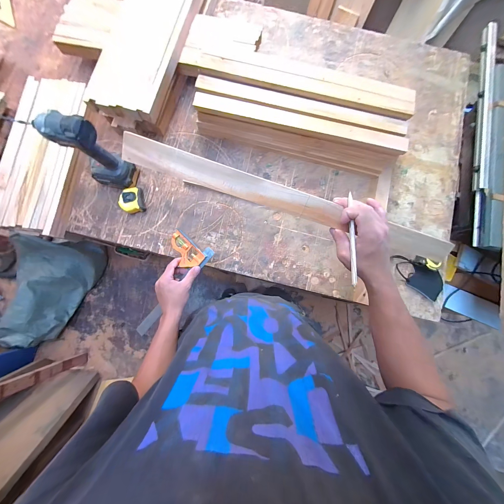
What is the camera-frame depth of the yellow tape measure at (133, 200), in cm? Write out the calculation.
Edge pixels: (117, 202), (144, 202)
Physical size across the view: about 8.1 cm
Apparent size = 144 - 117 = 27 px
Focal length: about 210 px
Distance from the camera = focal length * physical size / apparent size = 210 * 8.1 / 27 = 63.0 cm
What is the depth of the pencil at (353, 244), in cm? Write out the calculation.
Edge pixels: (350, 192), (354, 286)
Physical size across the view: about 15.1 cm
Apparent size = sqrt((354 - 350)^2 + (286 - 192)^2) = 94 px
Distance from the camera = focal length * physical size / apparent size = 210 * 15.1 / 94 = 33.7 cm
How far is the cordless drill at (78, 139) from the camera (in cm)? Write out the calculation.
Edge pixels: (41, 112), (130, 185)
Physical size across the view: about 30.5 cm
Apparent size = sqrt((130 - 41)^2 + (185 - 112)^2) = 115 px
Distance from the camera = focal length * physical size / apparent size = 210 * 30.5 / 115 = 55.7 cm
